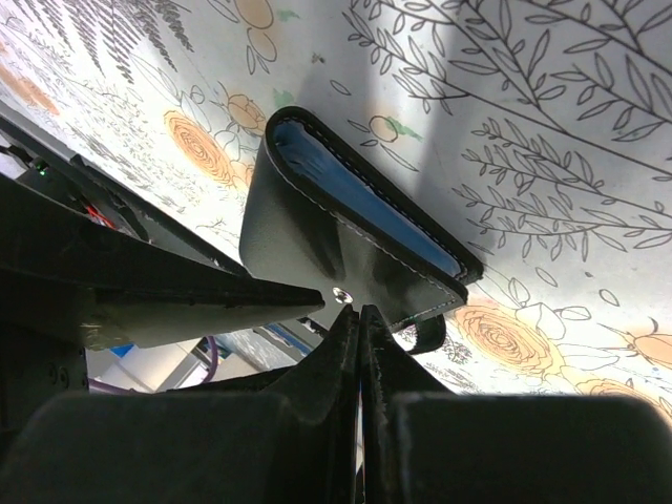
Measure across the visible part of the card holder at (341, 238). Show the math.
Physical span ~ 7.1 cm
Opposite edges: (255, 170), (427, 320)
Span in the image = sqrt((427 - 255)**2 + (320 - 170)**2) = 228 px
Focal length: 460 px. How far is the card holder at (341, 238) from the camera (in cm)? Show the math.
Depth = focal length * physical span / span in the image = 460 * 7.1 / 228 = 14.3 cm
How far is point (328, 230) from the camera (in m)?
0.133
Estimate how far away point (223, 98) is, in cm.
15.1
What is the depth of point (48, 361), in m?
0.121
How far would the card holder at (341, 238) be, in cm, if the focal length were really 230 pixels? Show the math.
Depth = focal length * physical span / span in the image = 230 * 7.1 / 228 = 7.2 cm
